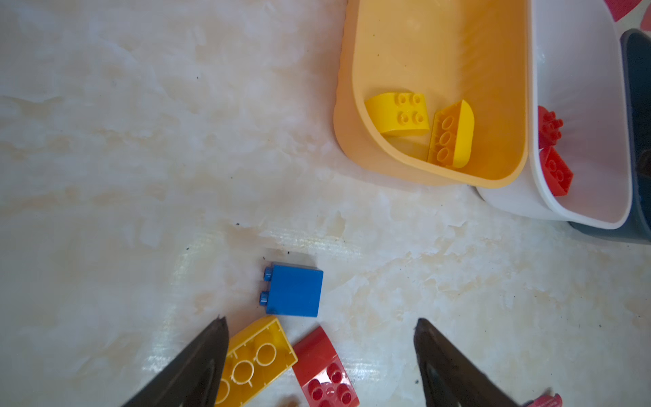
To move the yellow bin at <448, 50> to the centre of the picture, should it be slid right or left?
left

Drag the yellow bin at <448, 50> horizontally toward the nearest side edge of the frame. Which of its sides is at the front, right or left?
right

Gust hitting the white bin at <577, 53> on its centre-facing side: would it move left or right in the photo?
right

